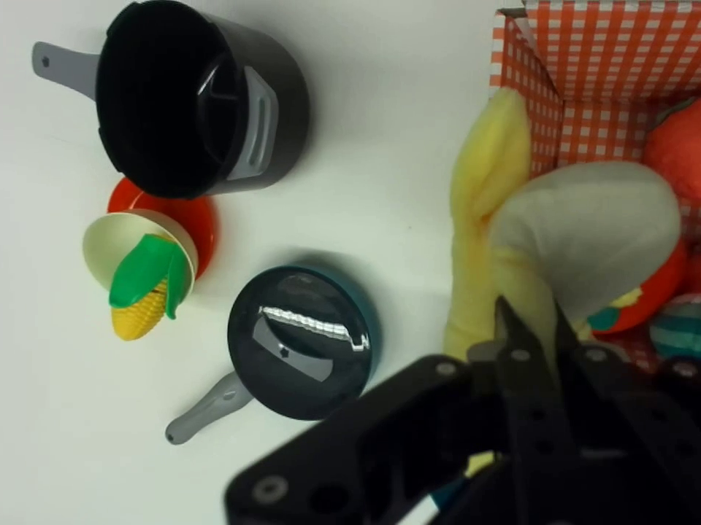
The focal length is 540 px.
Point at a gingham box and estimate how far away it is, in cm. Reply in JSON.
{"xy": [603, 60], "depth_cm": 27.9}
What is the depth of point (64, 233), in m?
0.461
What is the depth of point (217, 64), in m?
0.388
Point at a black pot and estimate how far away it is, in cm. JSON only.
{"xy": [194, 84], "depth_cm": 38.9}
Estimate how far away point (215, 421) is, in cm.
45.1
